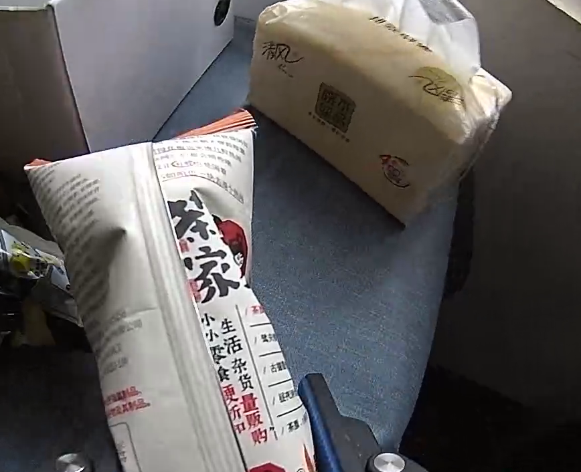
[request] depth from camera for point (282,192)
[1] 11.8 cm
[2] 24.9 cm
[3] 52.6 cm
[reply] [2]
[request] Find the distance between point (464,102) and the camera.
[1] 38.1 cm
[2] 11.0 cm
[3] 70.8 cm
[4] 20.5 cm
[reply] [4]
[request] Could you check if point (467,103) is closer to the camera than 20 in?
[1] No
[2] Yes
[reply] [2]
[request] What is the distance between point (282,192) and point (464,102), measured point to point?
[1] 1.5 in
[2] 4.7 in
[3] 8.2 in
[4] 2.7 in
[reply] [2]
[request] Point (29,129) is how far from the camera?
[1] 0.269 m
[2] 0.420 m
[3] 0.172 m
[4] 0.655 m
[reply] [3]
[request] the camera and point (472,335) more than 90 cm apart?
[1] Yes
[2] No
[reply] [2]
